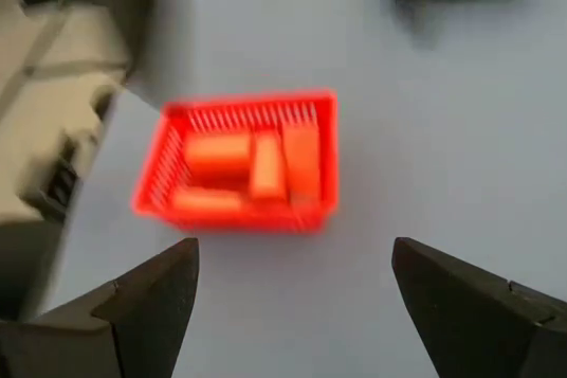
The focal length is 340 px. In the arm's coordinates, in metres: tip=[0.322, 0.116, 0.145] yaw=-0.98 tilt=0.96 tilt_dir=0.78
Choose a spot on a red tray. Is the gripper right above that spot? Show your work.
Red tray: pixel (257, 112)
Going straight down, the gripper lands at: (334, 336)
Error right in the image ≈ -0.041 m
Error up in the image ≈ 0.170 m
Image right, in the arm's axes = (cos(yaw), sin(yaw)) = (cos(-0.98), sin(-0.98)) = (0.557, -0.830)
Image up, in the arm's axes = (-sin(yaw), cos(yaw)) = (0.830, 0.557)
Move = error right × image right + error up × image up = -0.041 × (0.557, -0.830) + 0.170 × (0.830, 0.557) = (0.118, 0.129) m
Target = tip + move = (0.322, 0.116) + (0.118, 0.129) = (0.440, 0.245) m
Distance to move = √(0.118² + 0.129²) = 0.175 m
Lined up (within 0.02 m)? 0.175 ≥ 0.02, so no
